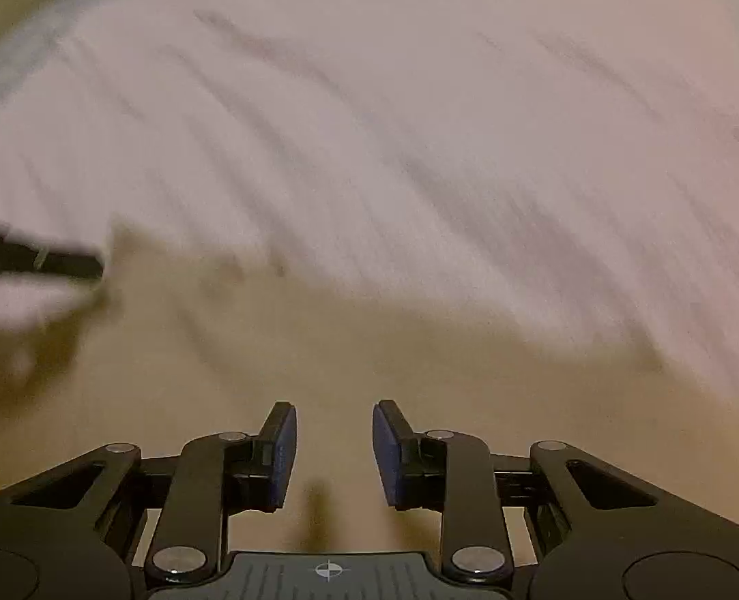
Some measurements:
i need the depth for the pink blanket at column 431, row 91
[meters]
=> 0.336 m.
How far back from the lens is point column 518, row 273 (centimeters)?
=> It's roughly 24.5 cm from the lens.
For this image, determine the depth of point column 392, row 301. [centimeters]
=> Close to 25.0 cm.
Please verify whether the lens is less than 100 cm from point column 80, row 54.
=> yes
